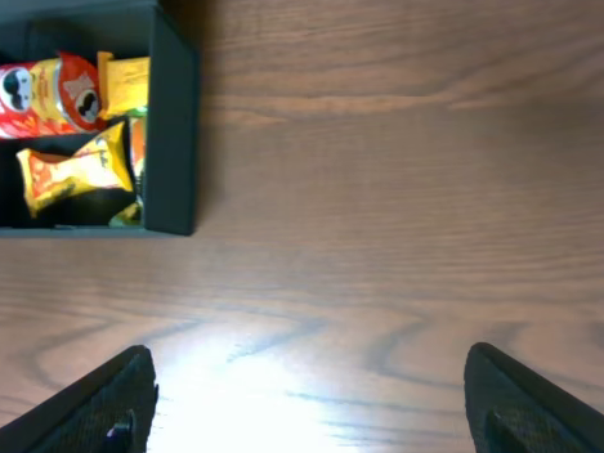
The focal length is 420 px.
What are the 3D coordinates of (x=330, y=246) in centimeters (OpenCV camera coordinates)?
(2.4, 1.7, 36.3)

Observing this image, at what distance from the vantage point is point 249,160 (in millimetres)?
385

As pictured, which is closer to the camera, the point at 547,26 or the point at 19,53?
the point at 547,26

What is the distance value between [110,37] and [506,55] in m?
0.35

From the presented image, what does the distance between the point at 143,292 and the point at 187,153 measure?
5.34 inches

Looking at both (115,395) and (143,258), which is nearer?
(115,395)

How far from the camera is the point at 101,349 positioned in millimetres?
392

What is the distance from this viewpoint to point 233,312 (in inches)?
14.66

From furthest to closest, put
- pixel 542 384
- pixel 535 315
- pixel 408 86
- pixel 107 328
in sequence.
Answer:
pixel 107 328 > pixel 408 86 > pixel 535 315 > pixel 542 384

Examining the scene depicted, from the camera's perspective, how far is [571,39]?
1.129 feet

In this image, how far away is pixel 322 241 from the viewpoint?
36.5 cm

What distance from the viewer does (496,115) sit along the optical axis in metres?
0.35

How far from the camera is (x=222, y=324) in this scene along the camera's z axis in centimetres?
37.3

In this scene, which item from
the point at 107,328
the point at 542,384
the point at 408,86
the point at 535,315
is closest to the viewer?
the point at 542,384

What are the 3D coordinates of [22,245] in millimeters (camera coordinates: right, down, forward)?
(-281, 19, 418)

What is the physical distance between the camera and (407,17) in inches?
14.64

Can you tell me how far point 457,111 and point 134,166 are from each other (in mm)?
282

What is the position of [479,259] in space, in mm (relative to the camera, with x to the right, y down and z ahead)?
(145, 27, 339)

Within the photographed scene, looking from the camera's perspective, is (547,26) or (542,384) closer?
(542,384)

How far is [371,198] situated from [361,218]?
19mm

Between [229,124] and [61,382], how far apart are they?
29.3 centimetres

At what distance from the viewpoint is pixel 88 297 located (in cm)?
40.0

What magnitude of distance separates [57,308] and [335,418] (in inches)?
11.14
